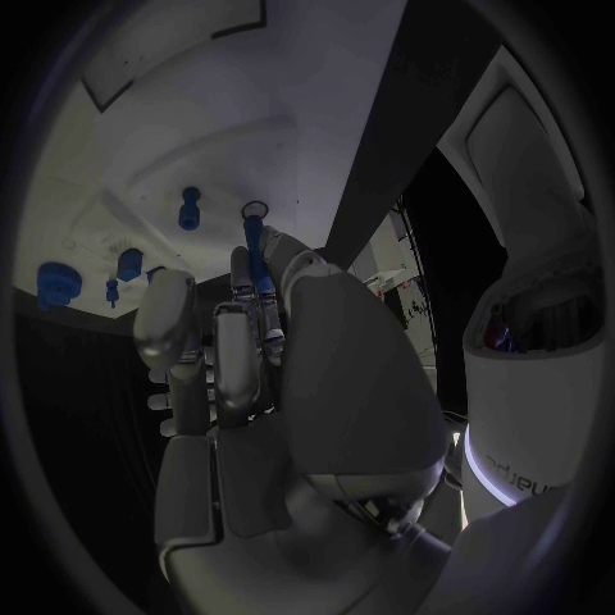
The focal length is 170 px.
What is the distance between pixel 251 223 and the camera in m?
0.128

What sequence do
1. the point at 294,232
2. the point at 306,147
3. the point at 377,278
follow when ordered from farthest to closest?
the point at 377,278, the point at 294,232, the point at 306,147

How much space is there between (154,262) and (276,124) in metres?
0.151

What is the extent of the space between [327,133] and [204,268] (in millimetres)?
174

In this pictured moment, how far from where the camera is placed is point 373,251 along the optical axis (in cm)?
141.0

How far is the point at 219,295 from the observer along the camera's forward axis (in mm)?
283

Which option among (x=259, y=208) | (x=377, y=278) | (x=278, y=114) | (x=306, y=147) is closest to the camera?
(x=278, y=114)

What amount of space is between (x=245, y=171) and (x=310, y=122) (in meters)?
0.046

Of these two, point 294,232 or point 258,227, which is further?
point 294,232

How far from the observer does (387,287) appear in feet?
5.588

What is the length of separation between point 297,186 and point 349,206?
0.070 m

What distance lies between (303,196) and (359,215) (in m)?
0.087

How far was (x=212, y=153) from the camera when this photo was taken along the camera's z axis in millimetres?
73

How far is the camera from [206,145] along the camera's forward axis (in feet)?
0.222

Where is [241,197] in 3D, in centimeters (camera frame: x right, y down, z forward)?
(-4.5, -6.4, 11.2)

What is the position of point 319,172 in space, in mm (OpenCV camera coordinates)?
(12, -80, 112)

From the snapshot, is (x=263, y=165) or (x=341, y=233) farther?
(x=341, y=233)

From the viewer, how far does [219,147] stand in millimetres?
72

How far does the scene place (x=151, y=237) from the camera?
0.345ft

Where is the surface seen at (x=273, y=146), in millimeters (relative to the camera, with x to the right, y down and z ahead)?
(-17, -75, 83)

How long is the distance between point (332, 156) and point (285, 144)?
1.44 inches

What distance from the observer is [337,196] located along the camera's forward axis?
0.474ft
